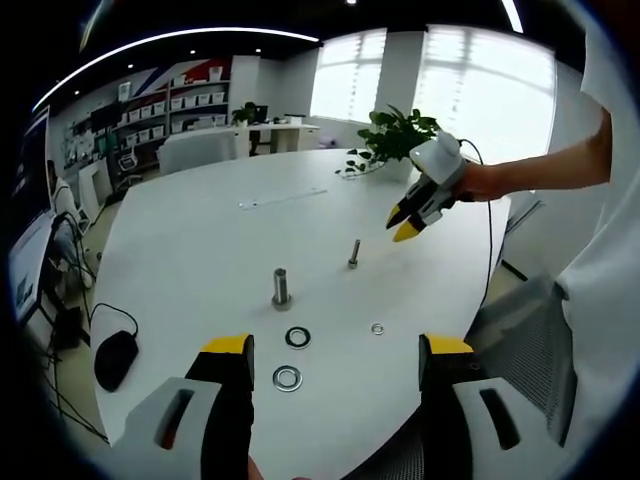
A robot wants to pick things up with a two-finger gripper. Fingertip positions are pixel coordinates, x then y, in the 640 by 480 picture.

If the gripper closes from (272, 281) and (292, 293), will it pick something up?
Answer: Yes

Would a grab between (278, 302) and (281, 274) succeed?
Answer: Yes

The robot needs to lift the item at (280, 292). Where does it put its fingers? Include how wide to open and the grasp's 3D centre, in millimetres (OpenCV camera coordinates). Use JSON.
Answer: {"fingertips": [[265, 283], [299, 291]], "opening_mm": 53, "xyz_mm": [-74, 62, 298]}

